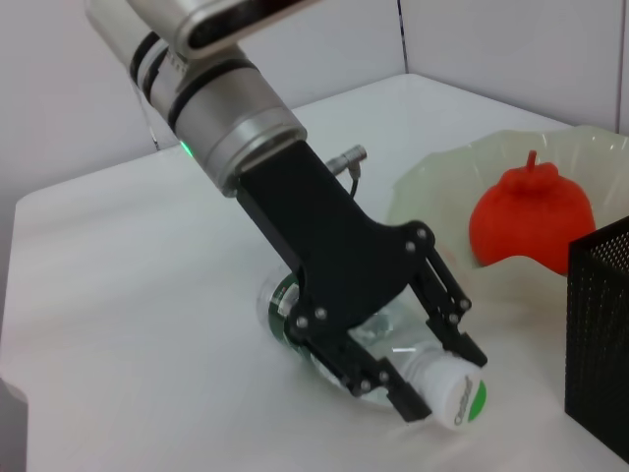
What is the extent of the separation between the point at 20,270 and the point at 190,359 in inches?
10.90

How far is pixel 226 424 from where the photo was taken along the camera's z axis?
0.375m

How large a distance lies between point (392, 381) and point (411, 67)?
738mm

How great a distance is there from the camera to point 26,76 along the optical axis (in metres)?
0.751

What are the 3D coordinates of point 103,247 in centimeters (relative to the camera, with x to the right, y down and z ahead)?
(-22.6, 1.0, 62.2)

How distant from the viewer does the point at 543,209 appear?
0.420m

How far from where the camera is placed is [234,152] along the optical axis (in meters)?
0.276

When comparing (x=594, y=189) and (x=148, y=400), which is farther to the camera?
(x=594, y=189)

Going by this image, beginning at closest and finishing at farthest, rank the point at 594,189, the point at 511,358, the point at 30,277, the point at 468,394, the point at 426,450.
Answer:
the point at 468,394, the point at 426,450, the point at 511,358, the point at 594,189, the point at 30,277

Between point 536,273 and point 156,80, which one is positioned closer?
point 156,80

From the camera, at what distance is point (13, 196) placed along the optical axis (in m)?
0.806

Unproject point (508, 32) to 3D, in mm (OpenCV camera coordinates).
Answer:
(220, -240, 704)

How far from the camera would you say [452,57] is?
82.3cm

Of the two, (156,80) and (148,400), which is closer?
(156,80)

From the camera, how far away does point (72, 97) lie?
2.566 feet

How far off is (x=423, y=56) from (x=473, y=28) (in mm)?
139

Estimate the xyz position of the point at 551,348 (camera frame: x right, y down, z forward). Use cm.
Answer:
(14.4, 6.9, 37.4)

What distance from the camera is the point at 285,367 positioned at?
40.9cm

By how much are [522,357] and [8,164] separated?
0.697 m

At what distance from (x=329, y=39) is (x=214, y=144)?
2.130 ft

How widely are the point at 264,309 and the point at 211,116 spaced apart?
16.1cm

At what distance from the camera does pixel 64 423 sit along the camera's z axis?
404mm

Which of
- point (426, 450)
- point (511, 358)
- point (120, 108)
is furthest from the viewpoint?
point (120, 108)
